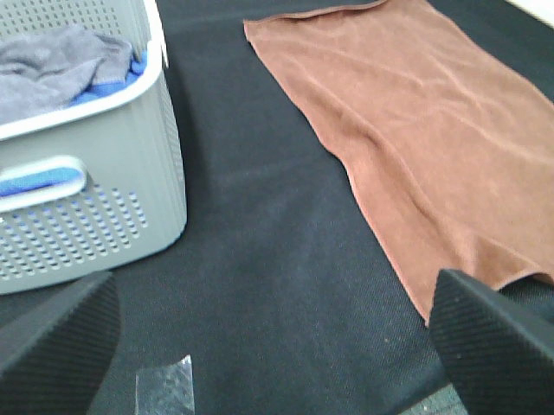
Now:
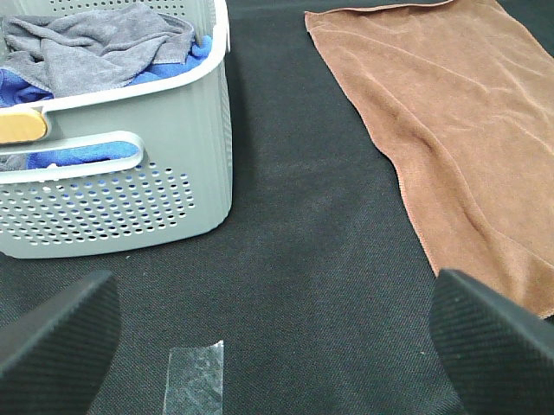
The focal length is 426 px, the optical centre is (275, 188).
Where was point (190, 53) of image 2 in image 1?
[129, 70]
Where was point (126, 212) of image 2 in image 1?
[75, 237]
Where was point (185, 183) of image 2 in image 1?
[134, 202]
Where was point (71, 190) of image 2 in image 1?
[14, 222]
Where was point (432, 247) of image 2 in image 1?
[385, 238]
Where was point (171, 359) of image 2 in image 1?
[139, 381]
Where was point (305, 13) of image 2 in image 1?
[244, 23]
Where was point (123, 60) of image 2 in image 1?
[59, 83]
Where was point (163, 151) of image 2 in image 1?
[107, 172]
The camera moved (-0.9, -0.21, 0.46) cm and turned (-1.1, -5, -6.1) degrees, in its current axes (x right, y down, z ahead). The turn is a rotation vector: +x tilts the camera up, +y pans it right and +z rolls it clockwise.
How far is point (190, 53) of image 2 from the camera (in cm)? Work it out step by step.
Same point in image 1: (129, 70)
Lens distortion: small
With the camera's turn undone = (129, 70) rotated by (1.1, 5, 6.1) degrees = (182, 51)
Shift in x = 182 − 190 = -8 px, too small to triangulate
Estimated depth ≈ 56.5 cm
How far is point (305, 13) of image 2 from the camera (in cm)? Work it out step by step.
Same point in image 1: (244, 23)
Lens distortion: small
With the camera's turn undone = (244, 23) rotated by (1.1, 5, 6.1) degrees = (299, 13)
Shift in x = 299 − 305 = -6 px, too small to triangulate
Estimated depth ≈ 71.6 cm
